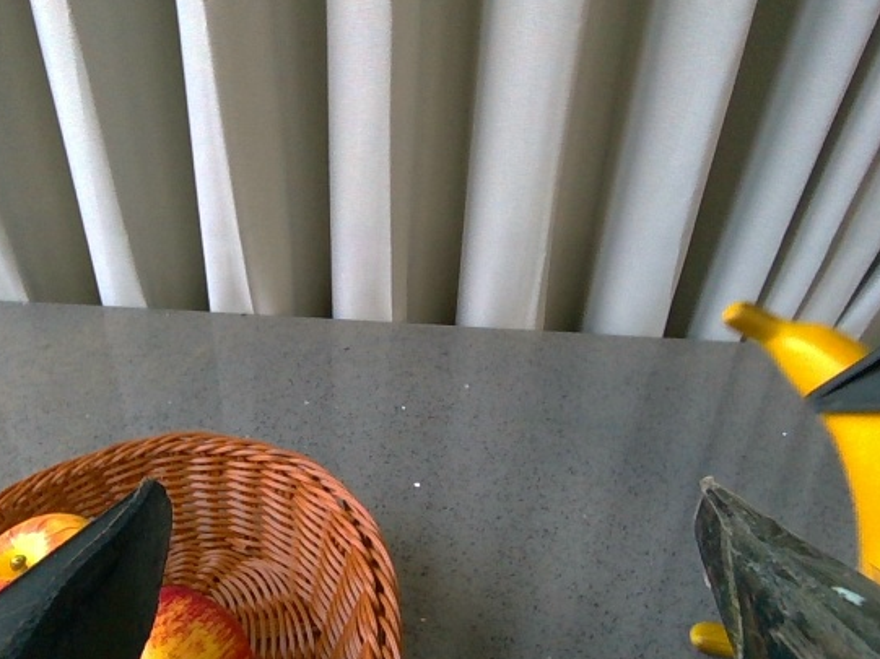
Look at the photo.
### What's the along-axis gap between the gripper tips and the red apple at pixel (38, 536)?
approximately 0.155 m

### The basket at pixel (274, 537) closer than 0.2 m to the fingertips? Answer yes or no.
no

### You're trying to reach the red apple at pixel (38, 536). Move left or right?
left

